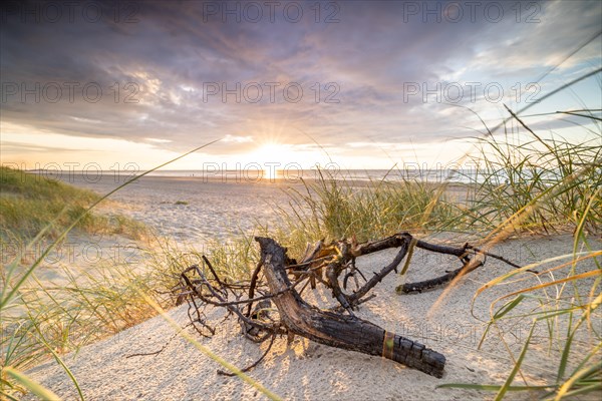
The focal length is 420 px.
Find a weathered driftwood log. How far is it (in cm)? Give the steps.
Position in the image: (331, 278)
Endpoints: (178, 299), (536, 272)
Size in the image = sqrt((536 - 178)^2 + (299 - 272)^2) = 359 px
True size ≈ 110.0 cm
Depth = focal length * true size / size in the image = 420 * 110.0 / 359 = 128.7 cm
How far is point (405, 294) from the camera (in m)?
1.555
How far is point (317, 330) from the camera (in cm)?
109.6
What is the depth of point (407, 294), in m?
1.553
